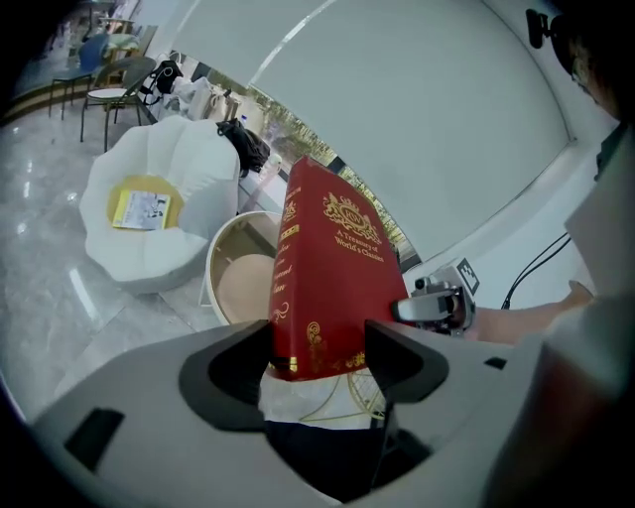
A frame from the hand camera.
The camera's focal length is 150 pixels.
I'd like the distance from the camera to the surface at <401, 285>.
14.4 cm.

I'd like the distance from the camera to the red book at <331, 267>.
10.7 cm.

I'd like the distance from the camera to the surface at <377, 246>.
14.6 cm.

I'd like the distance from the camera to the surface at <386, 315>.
11.6 cm.

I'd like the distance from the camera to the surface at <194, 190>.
54.6 cm.

